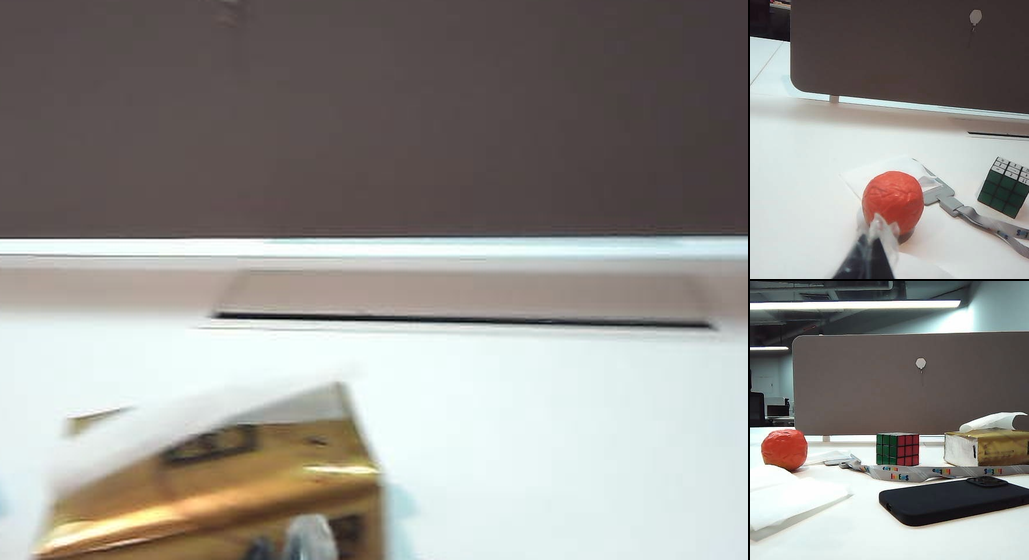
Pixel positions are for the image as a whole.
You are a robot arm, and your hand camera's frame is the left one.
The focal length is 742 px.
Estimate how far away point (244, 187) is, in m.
0.67
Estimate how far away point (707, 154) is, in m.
0.59
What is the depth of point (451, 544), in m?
0.35
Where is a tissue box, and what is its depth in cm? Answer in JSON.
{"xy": [211, 511], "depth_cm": 28.8}
